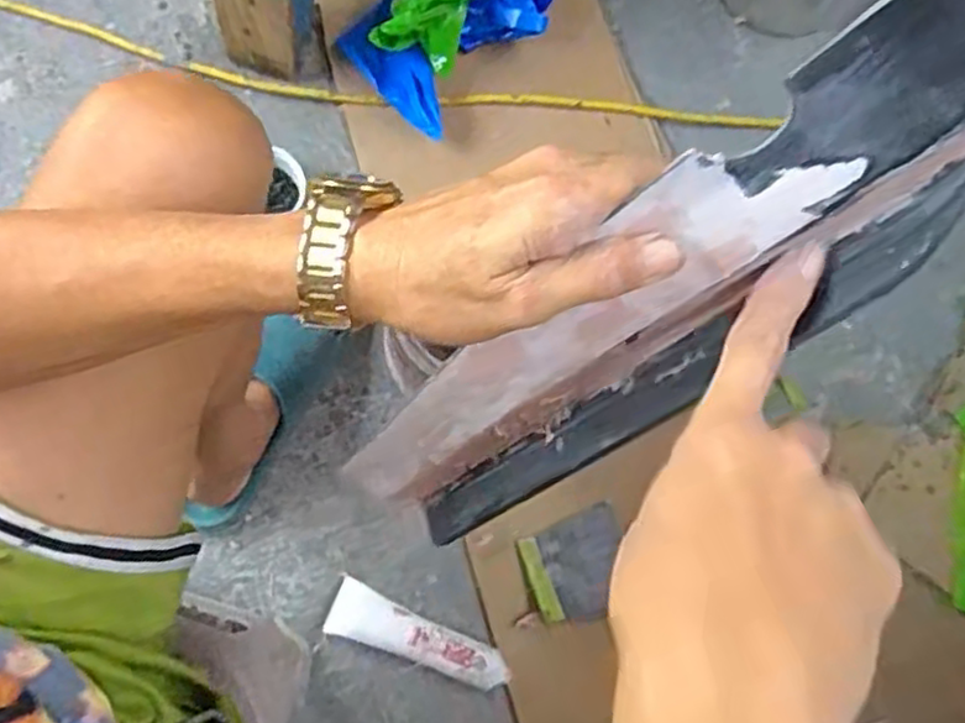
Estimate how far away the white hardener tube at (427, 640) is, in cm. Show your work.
Opposite edges: (332, 603), (509, 676)
True size: about 17.5 cm
Size in pixels = sqrt((509 - 332)^2 + (676 - 603)^2) = 191 px
Focal length: about 800 px
Depth = focal length * true size / size in pixels = 800 * 17.5 / 191 = 73.3 cm
